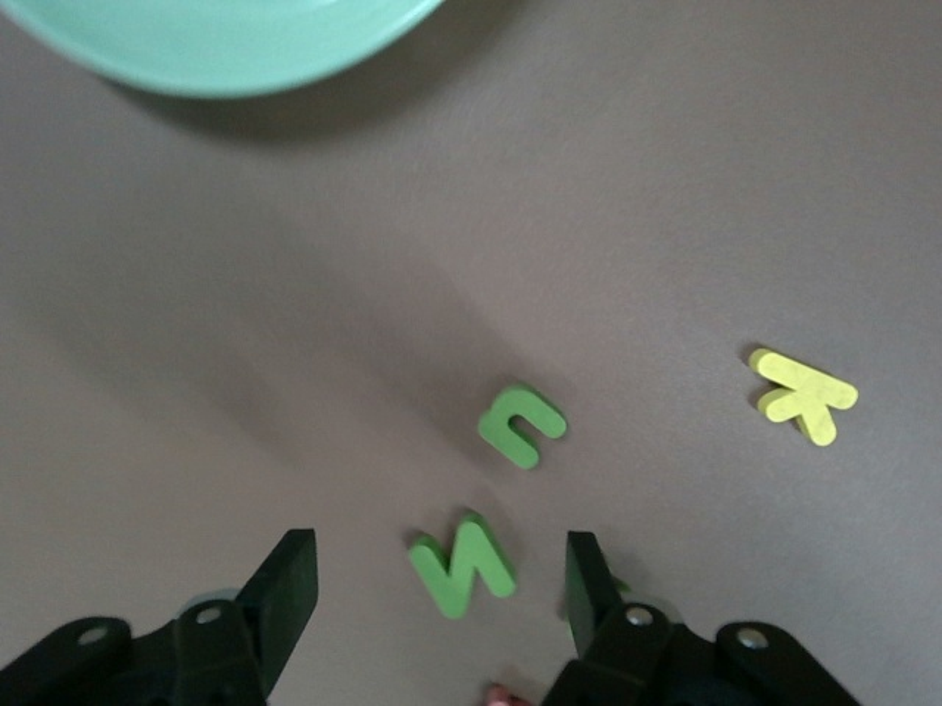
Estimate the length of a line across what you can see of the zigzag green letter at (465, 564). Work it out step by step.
Physical span ≈ 3.2 cm
Endpoints: (424, 584), (500, 549)
Span in the image = sqrt((500 - 424)^2 + (584 - 549)^2) = 84 px
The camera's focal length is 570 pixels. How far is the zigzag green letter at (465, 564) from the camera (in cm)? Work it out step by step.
Depth = focal length * physical span / span in the image = 570 * 3.2 / 84 = 21.7 cm
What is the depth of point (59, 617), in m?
0.235
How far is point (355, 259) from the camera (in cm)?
19.5
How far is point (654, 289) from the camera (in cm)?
18.8
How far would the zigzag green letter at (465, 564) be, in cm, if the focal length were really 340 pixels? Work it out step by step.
Depth = focal length * physical span / span in the image = 340 * 3.2 / 84 = 13.0 cm
